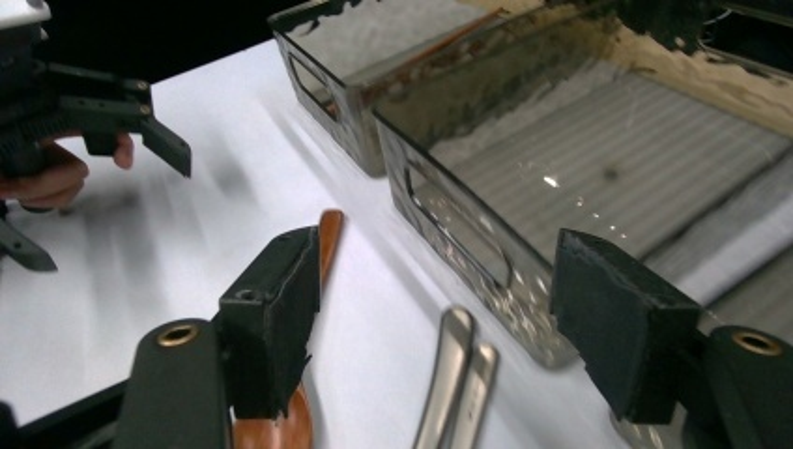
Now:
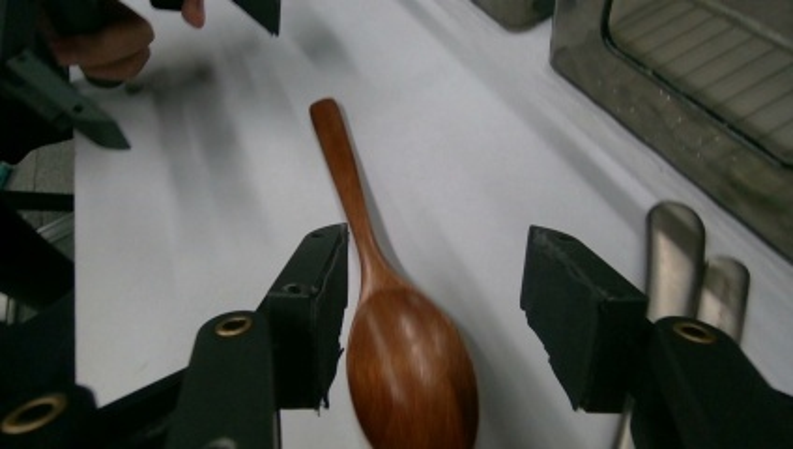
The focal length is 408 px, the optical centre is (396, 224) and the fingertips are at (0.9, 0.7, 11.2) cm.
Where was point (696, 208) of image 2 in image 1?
[474, 310]
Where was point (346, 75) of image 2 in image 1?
[250, 208]
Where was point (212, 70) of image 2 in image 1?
[138, 197]
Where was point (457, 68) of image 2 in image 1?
[331, 204]
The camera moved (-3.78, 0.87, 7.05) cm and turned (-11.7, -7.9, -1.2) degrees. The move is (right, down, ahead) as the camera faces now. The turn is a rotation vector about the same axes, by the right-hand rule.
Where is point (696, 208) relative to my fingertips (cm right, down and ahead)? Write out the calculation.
Match in image 1: (474, 310)
Lens distortion: small
Corrected for the turn = (474, 310) rotated by (11.7, 7.9, 1.2) degrees = (531, 229)
Parallax in x = 531 − 696 = -165 px
Pixels from centre = 531 − 396 = 135 px
Depth = (focal length × move right − pixels from centre × move ahead) / parallax = (408 × (-3.78) − 135 × 7.05) / (-165) = (-1542.24 − 951.75) / (-165) = -2493.99 / (-165) = 15.1 cm
Right of the camera ≈ 11.3 cm
Down from the camera ≈ -0.6 cm
From the fingertips = (right, down, depth) − fingertips = (11.3, -0.6, 15.1) − (0.9, 0.7, 11.2) = (10.4, -1.3, 3.9) cm
Between the fingers? no
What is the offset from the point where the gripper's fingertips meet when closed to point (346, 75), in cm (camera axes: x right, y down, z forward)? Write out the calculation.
Match in image 1: (250, 208)
Lens distortion: small
Corrected for the turn = (250, 208) rotated by (11.7, 7.9, 1.2) degrees = (309, 122)
Parallax in y = 122 − 75 = 47 px
Pixels from centre = 122 − 224 = -102 px
Depth = (focal length × move down − pixels from centre × move ahead) / parallax = (408 × 0.87 − (-102) × 7.05) / 47 = (354.96 − (-719.1)) / 47 = 1074.06 / 47 = 22.9 cm
Right of the camera = (x − centre x) × depth / focal length = (346 − 396) × 22.9 / 408 = -2.8 cm
Down from the camera = (y − centre y) × depth / focal length = (75 − 224) × 22.9 / 408 = -8.4 cm
From the fingertips = (right, down, depth) − fingertips = (-2.8, -8.4, 22.9) − (0.9, 0.7, 11.2) = (-3.7, -9.1, 11.7) cm
Between the fingers? no
